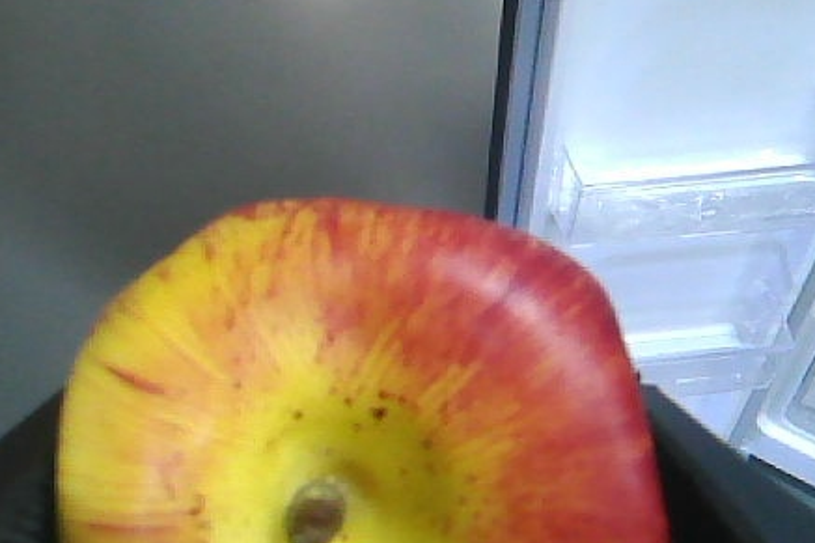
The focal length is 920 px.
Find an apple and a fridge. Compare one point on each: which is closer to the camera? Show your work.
Apple: at (359, 459), depth ≈ 9.4 cm
Fridge: at (735, 81), depth ≈ 80.4 cm
Comparison: 9.4 < 80.4
Closer: apple
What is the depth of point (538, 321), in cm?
9.4
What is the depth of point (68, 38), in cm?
226.1
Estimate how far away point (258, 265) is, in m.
0.097
